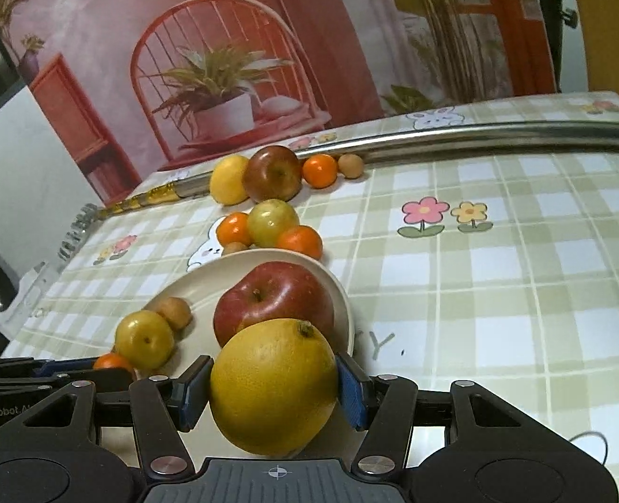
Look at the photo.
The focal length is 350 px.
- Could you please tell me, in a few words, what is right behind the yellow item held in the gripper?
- A red apple
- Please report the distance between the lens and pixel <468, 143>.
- 0.325 m.
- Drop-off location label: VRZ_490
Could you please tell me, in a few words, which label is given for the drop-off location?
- VRZ_490
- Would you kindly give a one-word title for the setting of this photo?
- Tabletop
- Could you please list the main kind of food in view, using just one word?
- Fruit
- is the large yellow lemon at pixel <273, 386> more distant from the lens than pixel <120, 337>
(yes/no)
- No.
